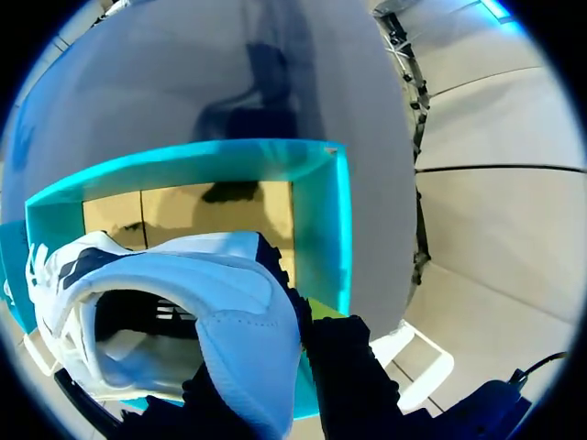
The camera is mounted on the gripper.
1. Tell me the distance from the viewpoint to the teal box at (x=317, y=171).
Approx. 0.155 meters.
